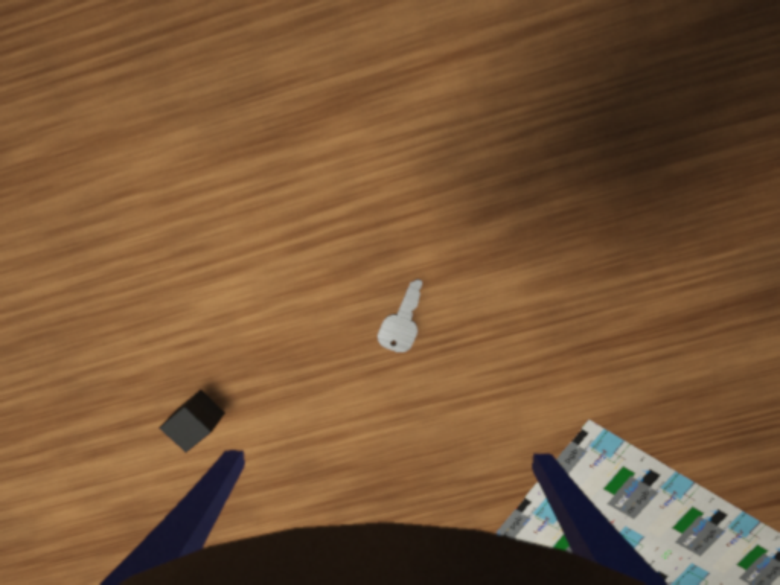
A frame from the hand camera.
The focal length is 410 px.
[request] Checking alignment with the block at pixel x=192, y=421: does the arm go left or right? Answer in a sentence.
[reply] To grasp the block at pixel x=192, y=421, the jaws have to slide left.
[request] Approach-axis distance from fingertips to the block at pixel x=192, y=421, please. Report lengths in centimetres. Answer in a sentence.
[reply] Projected onto the approach axis, the distance from the fingertips to the block at pixel x=192, y=421 comes to 10 cm.
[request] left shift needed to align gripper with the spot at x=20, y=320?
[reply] yep
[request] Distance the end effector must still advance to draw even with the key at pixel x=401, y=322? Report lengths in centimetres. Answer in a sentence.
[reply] The forward offset of the key at pixel x=401, y=322 from the gripper's fingertips along the gripper's axis is 12 cm.
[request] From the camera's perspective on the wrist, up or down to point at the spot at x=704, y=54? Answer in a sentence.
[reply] Seen from the hand camera, aiming at the spot at x=704, y=54 calls for a shift up.
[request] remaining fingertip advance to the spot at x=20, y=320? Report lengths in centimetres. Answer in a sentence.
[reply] The forward distance from the fingertips along the tool axis to the spot at x=20, y=320 is 12 cm.
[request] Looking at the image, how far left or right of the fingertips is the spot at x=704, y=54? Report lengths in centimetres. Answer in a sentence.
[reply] The side-to-side move that centers the gripper on the spot at x=704, y=54 is 15 cm right.
